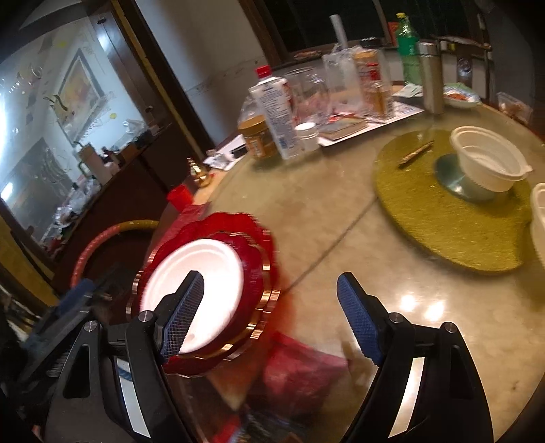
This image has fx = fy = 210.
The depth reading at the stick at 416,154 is 27.7 cm.
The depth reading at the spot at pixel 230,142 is 63.5 cm.
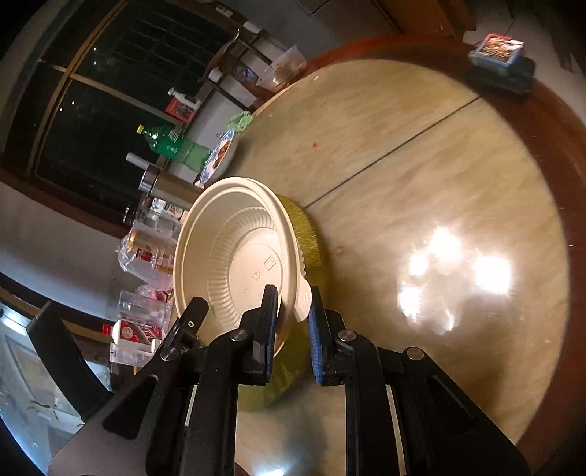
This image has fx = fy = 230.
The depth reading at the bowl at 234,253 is 20.7 cm.
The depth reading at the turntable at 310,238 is 24.7 cm.
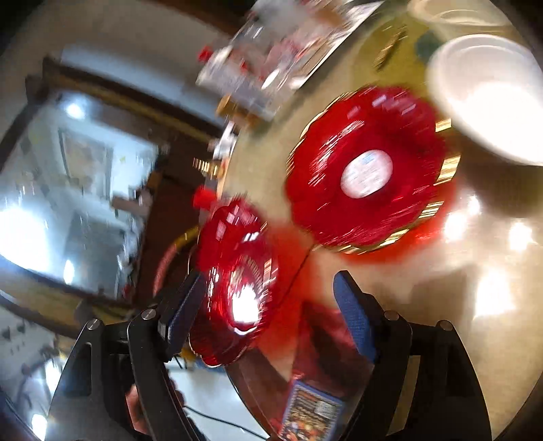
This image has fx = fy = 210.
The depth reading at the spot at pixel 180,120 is 144.1 cm.
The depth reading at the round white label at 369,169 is 15.7 cm.
